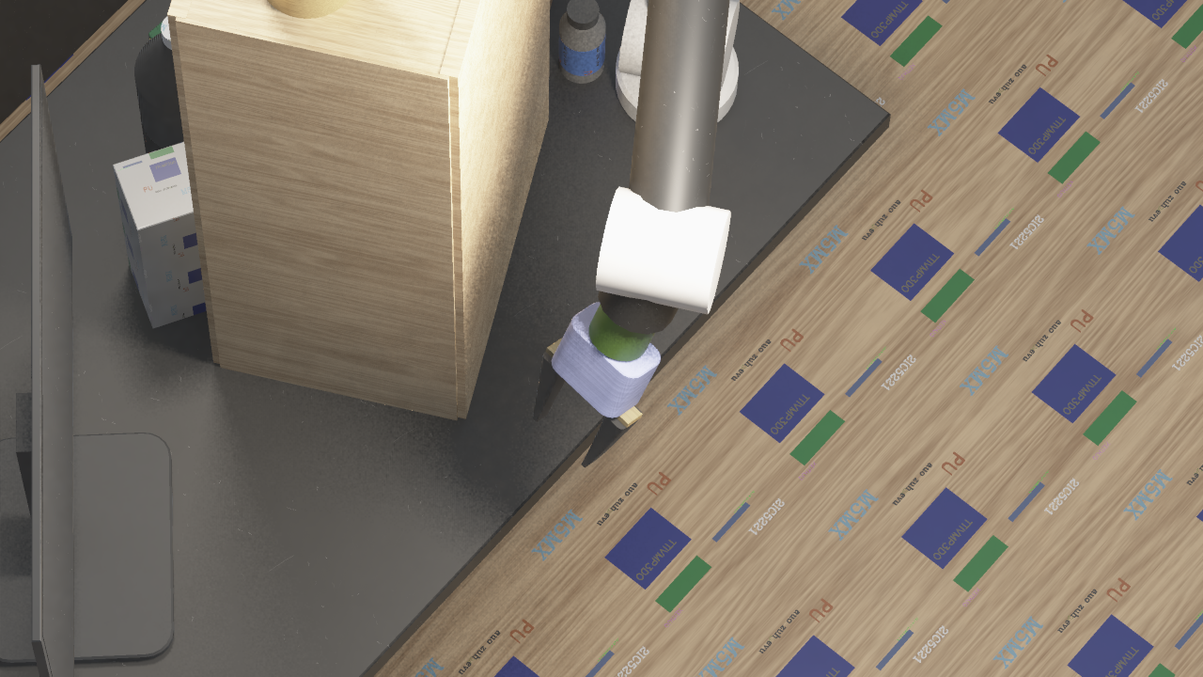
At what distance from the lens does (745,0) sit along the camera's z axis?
534.3 cm

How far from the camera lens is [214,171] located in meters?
4.11

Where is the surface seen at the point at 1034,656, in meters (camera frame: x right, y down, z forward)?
(0.446, 0.328, 5.016)

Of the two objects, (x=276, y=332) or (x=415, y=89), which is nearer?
(x=415, y=89)

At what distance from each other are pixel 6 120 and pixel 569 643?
2.815 ft

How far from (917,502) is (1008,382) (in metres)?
0.17

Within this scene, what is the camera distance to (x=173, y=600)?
14.330ft

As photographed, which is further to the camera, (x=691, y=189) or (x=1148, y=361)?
(x=1148, y=361)

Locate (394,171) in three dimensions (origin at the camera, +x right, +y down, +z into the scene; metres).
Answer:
(-0.172, -0.138, 4.033)

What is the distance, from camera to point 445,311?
4.25 m

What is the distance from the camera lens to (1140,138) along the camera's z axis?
5.28 m

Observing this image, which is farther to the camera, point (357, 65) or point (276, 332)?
point (276, 332)

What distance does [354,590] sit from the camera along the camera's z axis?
4.38m

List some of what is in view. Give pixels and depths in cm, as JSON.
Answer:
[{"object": "bottle", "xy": [582, 41], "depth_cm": 453.9}]

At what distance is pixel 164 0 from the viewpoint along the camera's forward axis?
4.64m

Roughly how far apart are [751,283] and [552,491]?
32.2 cm

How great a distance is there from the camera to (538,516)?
5.08 metres

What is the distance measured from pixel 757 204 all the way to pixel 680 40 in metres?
0.52
